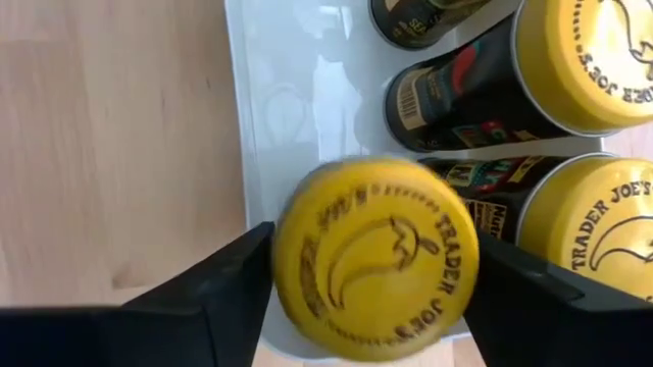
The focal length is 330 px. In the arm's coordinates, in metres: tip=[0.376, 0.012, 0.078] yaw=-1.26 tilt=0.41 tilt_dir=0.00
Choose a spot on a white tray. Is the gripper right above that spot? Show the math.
White tray: pixel (267, 92)
Going straight down, the gripper lands at: (359, 239)
Offset right in the image ~ -0.033 m
Offset up in the image ~ 0.070 m
Image right, in the arm's axes = (cos(yaw), sin(yaw)) = (cos(-1.26), sin(-1.26)) = (0.306, -0.952)
Image up, in the arm's axes = (-sin(yaw), cos(yaw)) = (0.952, 0.306)
Move = offset right * image right + offset up * image up = -0.033 * (0.306, -0.952) + 0.070 * (0.952, 0.306) = (0.057, 0.053) m
Goal = tip + move = (0.376, 0.012) + (0.057, 0.053) = (0.433, 0.065) m
Distance to move = sqrt(0.057**2 + 0.053**2) = 0.078 m
Lined up (within 0.02 m)? 0.078 >= 0.02, so no
